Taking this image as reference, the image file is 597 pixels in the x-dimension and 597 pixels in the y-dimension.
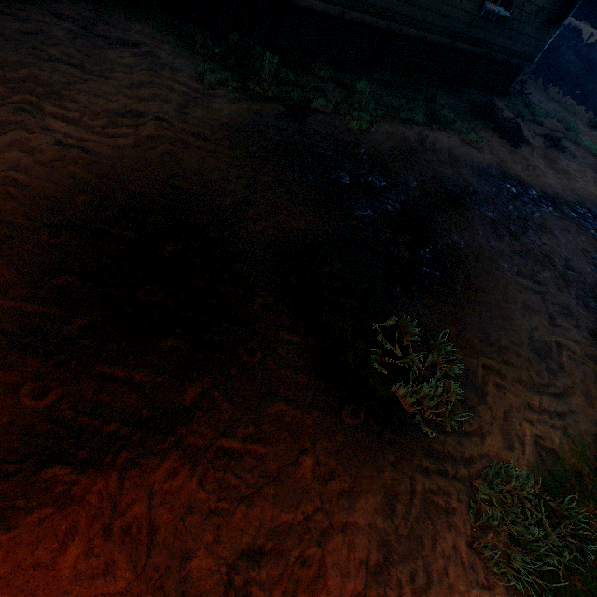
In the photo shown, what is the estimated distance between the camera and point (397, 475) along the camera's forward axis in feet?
7.54

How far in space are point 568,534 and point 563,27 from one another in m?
22.3

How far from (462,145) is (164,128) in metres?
6.44

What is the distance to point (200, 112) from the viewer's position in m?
4.36

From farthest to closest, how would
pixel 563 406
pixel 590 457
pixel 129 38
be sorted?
pixel 129 38
pixel 563 406
pixel 590 457

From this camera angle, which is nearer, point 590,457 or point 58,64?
point 590,457

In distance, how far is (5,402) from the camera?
1.85 metres

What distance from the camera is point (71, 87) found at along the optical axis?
3.81m

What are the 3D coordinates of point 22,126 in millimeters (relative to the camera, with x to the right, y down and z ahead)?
(-2949, -1841, 3193)

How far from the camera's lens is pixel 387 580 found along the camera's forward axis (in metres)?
1.91

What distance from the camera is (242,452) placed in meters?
2.08

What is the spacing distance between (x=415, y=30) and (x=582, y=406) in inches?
361

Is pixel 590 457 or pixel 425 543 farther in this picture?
pixel 590 457

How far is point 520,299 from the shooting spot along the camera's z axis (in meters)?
4.08

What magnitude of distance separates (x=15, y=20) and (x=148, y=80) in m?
2.03

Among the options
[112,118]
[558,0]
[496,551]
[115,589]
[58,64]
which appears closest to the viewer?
[115,589]

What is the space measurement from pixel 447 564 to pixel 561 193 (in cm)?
834

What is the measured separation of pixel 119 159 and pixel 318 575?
4.19 metres

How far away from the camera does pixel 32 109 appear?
3.36 m

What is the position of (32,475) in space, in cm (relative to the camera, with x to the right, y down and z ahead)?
(-152, 101, 170)

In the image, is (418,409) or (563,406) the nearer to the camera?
(418,409)

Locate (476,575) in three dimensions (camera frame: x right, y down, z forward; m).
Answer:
(1.23, 1.92, 2.07)

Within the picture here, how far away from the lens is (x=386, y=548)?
2.01 meters
